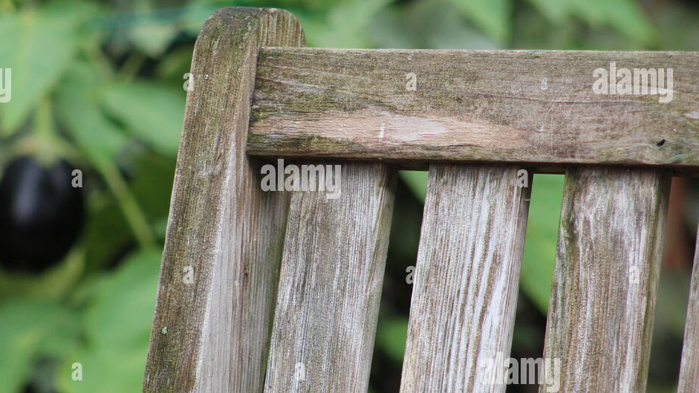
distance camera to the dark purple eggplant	1076 mm
